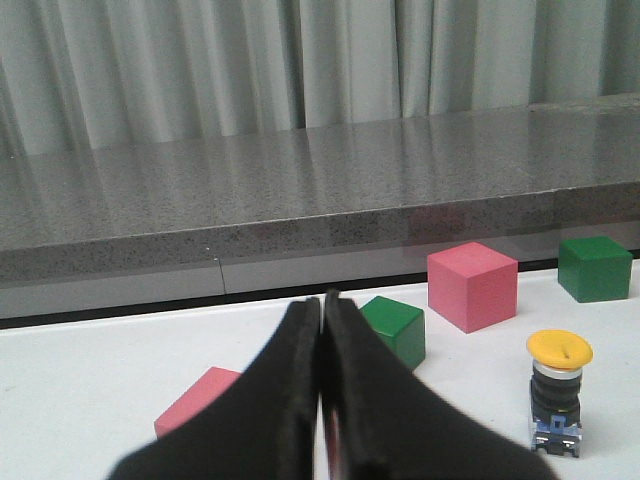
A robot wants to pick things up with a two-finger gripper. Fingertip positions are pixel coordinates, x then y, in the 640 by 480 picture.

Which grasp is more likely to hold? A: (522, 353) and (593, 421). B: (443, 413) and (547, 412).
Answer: A

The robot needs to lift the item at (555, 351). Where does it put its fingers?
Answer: [[507, 373], [609, 395]]

